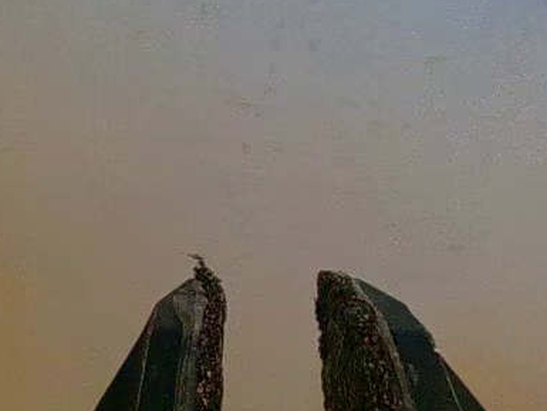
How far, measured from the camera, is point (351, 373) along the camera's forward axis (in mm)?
89

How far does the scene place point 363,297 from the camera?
0.096m

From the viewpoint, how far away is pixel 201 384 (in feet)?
0.259

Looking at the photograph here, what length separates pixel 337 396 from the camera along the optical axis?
0.314 ft

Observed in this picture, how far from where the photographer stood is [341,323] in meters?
0.096

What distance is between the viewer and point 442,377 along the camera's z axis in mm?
81

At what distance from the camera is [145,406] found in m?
0.075
